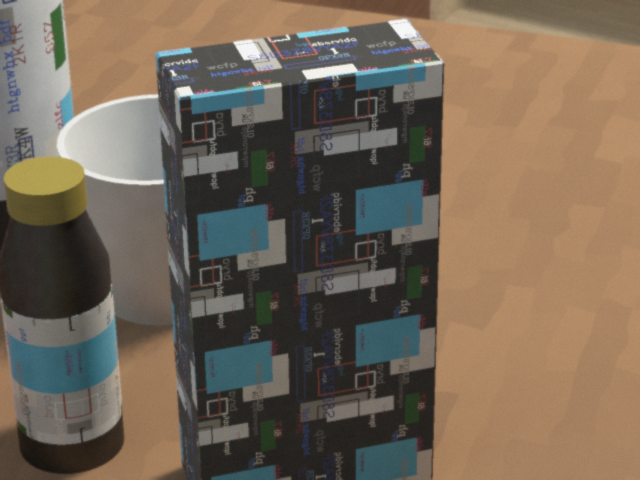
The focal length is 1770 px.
### If I'm looking through this camera, how far away is the box at column 304, row 252, in m? Digits only.
0.629

### Let me know the depth of pixel column 68, row 338. I need it in m. Digits only.
0.674

### Next, the distance between the bottle at column 59, row 321 and pixel column 383, row 115. I need it in m. Digits only.
0.153

### How far into the scene is the bottle at column 59, row 321, counting from the camera, in m? Digits only.
0.669

### How far back from the lens is pixel column 339, row 359, in m? Digits only.
0.657

### Judge whether pixel column 383, row 115 lies more than 1m away from the camera. Write 1 for yes and 0 for no.
0

### Can you tell how far pixel column 380, row 185 is from the camera, in m? Digits only.
0.624

### Could you check if pixel column 385, row 44 is closer to the camera than 1.4m? Write 1 for yes and 0 for no.
1

